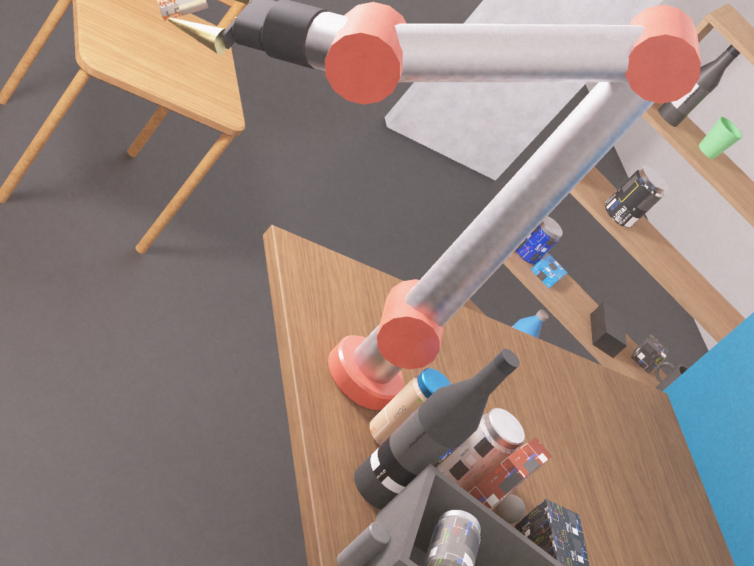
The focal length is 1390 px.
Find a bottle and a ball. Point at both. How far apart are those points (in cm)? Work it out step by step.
Bottle: pixel (431, 432), depth: about 185.6 cm
Ball: pixel (511, 509), depth: about 207.2 cm
Gap across the image: about 18.8 cm
Depth gap = 207.2 - 185.6 = 21.6 cm
Straight-line distance = sqrt(gap across the image^2 + depth gap^2) = sqrt(18.8^2 + 21.6^2) = 28.6 cm
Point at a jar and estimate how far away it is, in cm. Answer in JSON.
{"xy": [484, 449], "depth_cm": 198.1}
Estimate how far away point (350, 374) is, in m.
2.052
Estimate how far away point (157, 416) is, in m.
3.166
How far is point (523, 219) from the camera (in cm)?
189.0
